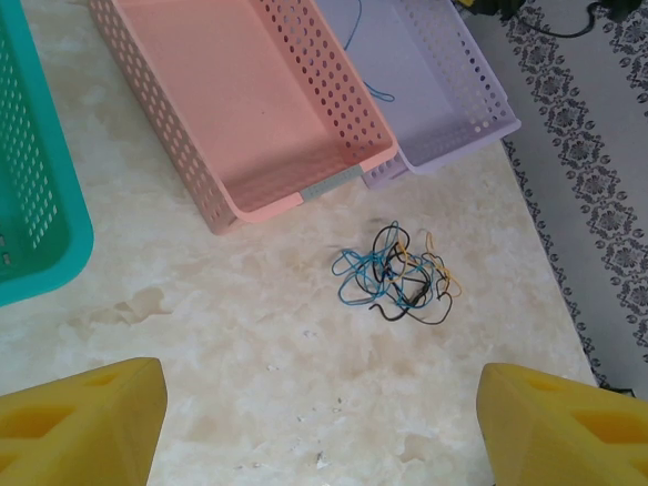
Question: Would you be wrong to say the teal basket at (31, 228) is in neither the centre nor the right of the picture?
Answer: No.

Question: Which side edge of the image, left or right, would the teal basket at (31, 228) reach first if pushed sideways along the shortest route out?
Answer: Left.

